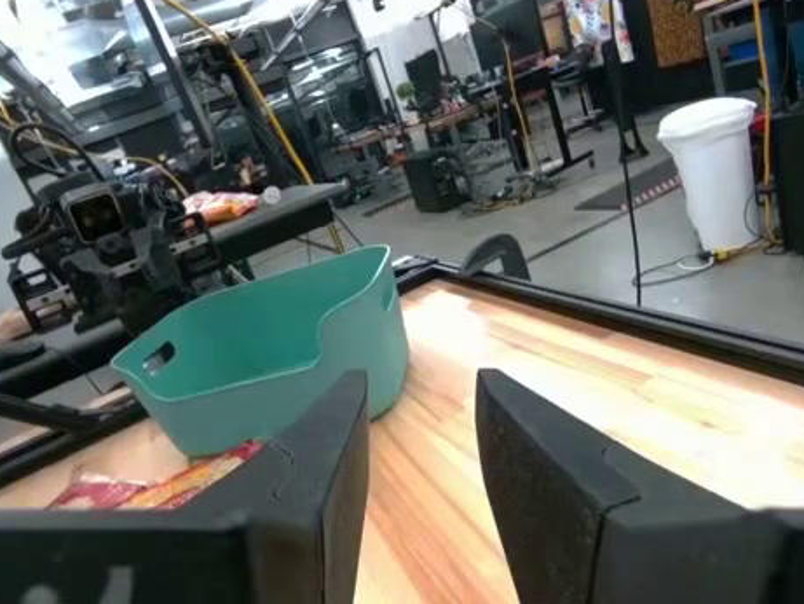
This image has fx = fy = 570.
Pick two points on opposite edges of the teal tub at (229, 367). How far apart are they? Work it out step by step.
Real size ~ 25.0 cm
Edges: (141, 401), (401, 322)
Size in the image = sqrt((401 - 141)**2 + (401 - 322)**2) = 272 px
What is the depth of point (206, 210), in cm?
114.5
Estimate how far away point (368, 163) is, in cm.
547.2
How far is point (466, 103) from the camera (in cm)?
440.4
